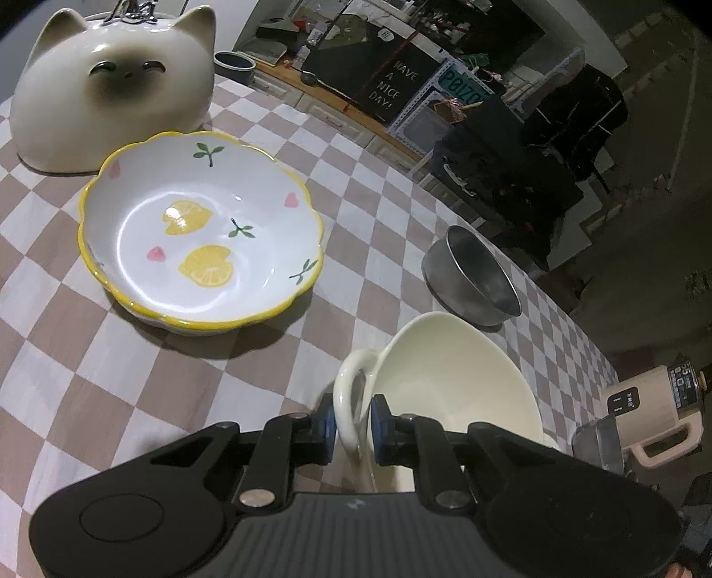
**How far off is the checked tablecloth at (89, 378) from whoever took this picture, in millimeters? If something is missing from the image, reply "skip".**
approx. 129 millimeters

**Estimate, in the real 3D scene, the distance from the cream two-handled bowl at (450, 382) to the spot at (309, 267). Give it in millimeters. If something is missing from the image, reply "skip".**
approx. 117 millimeters

